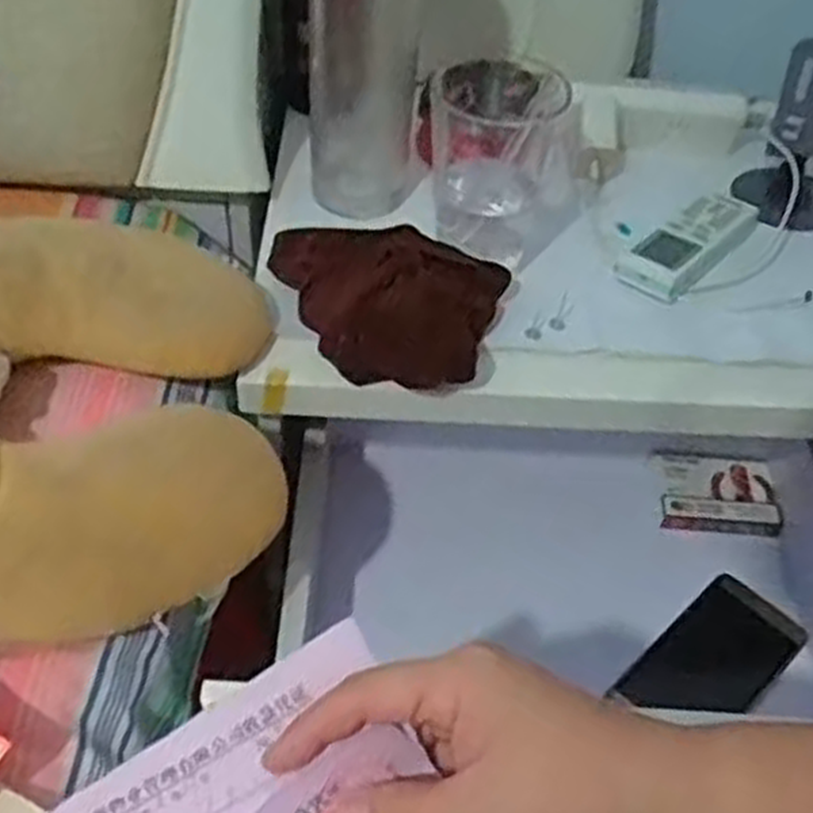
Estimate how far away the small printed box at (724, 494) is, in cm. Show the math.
Opposite edges: (660, 496), (779, 504)
Physical span ≈ 9.4 cm
Span in the image = √((779 - 660)² + (504 - 496)²) = 119 px
Focal length ≈ 980 px
Distance = focal length × physical span / span in the image = 980 × 9.4 / 119 = 77.4 cm
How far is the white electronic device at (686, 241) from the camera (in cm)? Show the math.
Opposite edges: (633, 288), (749, 204)
Physical span ≈ 9.9 cm
Span in the image = √((749 - 633)² + (288 - 204)²) = 143 px
Distance = focal length × physical span / span in the image = 980 × 9.9 / 143 = 67.8 cm
